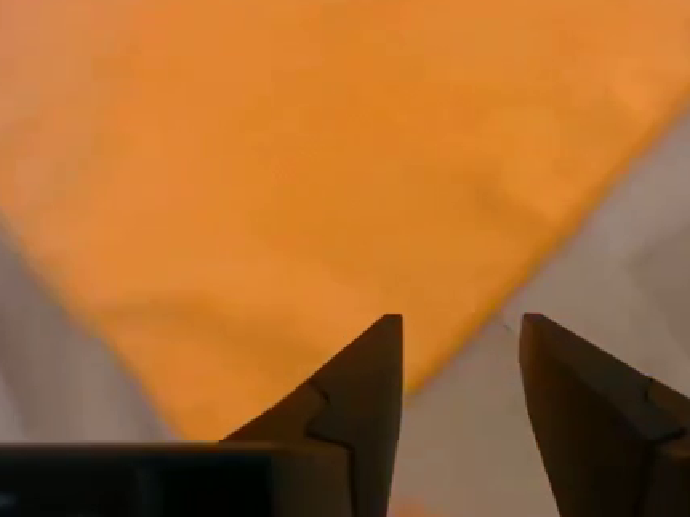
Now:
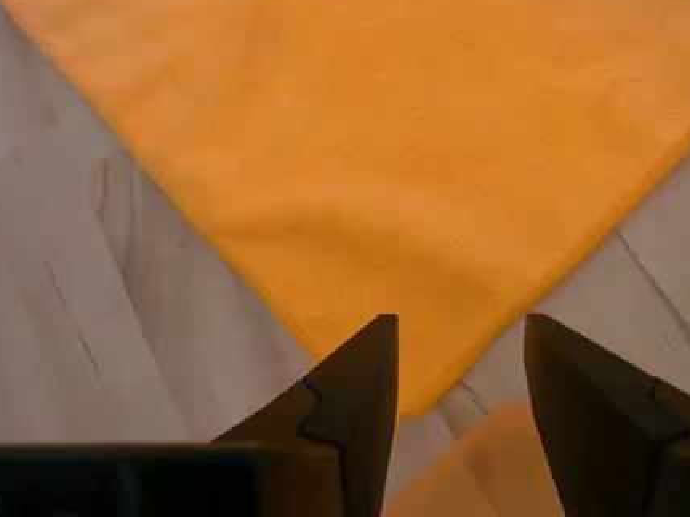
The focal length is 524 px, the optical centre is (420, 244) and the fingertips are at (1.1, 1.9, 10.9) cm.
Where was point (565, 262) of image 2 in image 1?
[443, 350]
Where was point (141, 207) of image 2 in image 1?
[12, 278]
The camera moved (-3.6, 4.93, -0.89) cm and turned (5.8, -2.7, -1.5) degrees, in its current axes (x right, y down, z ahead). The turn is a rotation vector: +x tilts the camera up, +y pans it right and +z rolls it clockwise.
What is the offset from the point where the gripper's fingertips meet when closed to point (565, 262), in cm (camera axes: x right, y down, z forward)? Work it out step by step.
Match in image 1: (443, 350)
Lens distortion: small
Corrected for the turn = (443, 350) rotated by (-5.8, 2.7, 1.5) degrees = (465, 408)
Disparity in y = 408 - 262 = 146 px
Pixels from centre = 408 - 244 = 164 px
Depth = (focal length * move down - pixels from centre * move ahead) / disparity = (524 * 4.93 - 164 * (-0.89)) / 146 = (2583.32 - (-145.96)) / 146 = 2729.28 / 146 = 18.7 cm
Right of the camera = (x - centre x) * depth / focal length = (565 - 420) * 18.7 / 524 = 5.2 cm
Down from the camera = (y - centre y) * depth / focal length = (262 - 244) * 18.7 / 524 = 0.6 cm
Offset = (right, down, depth) - fingertips = (5.2, 0.6, 18.7) - (1.1, 1.9, 10.9) = (4.1, -1.3, 7.8) cm
Would closing now pinch that exact spot? no
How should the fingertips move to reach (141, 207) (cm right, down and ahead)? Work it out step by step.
Match in image 1: (12, 278)
Lens distortion: small
Corrected for the turn = (12, 278) rotated by (-5.8, 2.7, 1.5) degrees = (45, 319)
Disparity in y = 319 - 207 = 112 px
Pixels from centre = 319 - 244 = 75 px
Depth = (focal length * move down - pixels from centre * move ahead) / disparity = (524 * 4.93 - 75 * (-0.89)) / 112 = (2583.32 - (-66.75)) / 112 = 2650.07 / 112 = 23.7 cm
Right of the camera: about -12.8 cm
Down from the camera: about -1.7 cm
Offset = (right, down, depth) - fingertips = (-12.8, -1.7, 23.7) - (1.1, 1.9, 10.9) = (-13.9, -3.6, 12.8) cm
Would closing now pinch that exact spot? no
